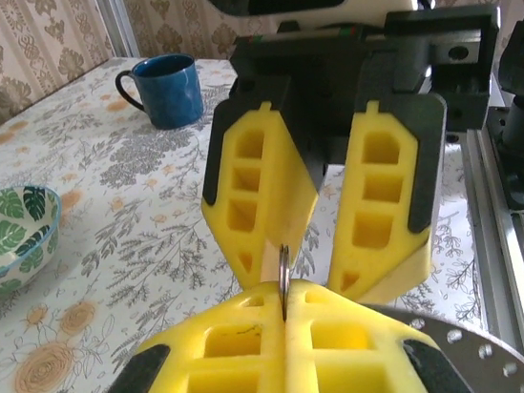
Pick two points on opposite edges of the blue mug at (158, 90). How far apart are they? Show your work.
True size ≈ 11.0 cm
Edge pixels: (151, 58), (168, 129)
Size in the image = √((168 − 151)² + (129 − 58)²) = 73 px
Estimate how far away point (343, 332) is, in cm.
7.3
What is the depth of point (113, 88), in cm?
69.7
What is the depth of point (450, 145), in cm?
45.4
